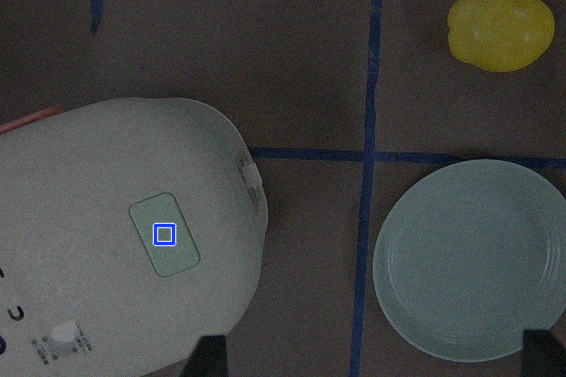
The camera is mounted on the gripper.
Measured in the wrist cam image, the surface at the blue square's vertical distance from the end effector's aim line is 1.2 centimetres up.
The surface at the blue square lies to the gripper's left.
